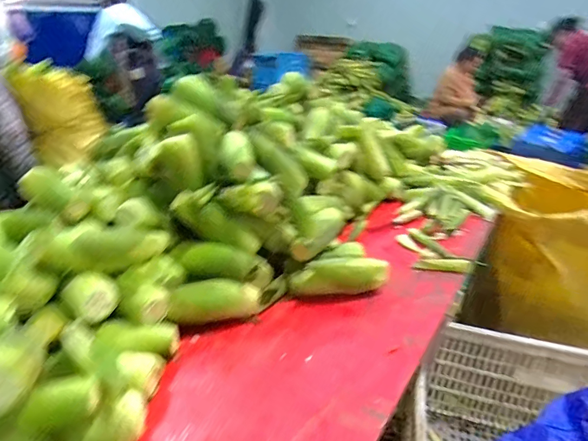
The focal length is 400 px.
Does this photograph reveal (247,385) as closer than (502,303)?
Yes

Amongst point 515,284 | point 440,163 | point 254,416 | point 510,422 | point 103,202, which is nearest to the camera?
point 254,416

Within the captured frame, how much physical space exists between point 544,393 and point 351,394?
2.000ft

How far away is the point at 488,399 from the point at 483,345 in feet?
0.596

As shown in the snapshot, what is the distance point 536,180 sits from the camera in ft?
4.492

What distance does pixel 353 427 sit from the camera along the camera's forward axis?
1.899ft

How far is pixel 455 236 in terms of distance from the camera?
107.1 centimetres

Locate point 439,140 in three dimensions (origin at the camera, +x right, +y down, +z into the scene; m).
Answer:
(0.557, -0.305, 1.529)

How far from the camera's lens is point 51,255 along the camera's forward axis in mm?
625

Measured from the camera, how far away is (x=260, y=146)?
0.968m

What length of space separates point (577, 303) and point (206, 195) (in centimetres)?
116.6

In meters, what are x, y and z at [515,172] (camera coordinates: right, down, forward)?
(0.766, -0.166, 1.389)

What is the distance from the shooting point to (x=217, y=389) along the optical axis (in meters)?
0.649

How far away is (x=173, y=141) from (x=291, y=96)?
70.0 centimetres

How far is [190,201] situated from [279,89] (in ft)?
2.517

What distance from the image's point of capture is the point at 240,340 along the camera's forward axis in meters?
0.744

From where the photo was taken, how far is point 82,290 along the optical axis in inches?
25.43

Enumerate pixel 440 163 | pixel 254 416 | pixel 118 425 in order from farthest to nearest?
pixel 440 163 → pixel 254 416 → pixel 118 425

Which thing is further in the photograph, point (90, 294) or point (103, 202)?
point (103, 202)

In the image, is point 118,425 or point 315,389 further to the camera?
point 315,389

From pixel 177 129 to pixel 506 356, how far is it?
91.9cm

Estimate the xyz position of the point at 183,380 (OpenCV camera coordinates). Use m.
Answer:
(-0.183, 0.265, 0.666)

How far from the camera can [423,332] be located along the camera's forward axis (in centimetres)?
74.7
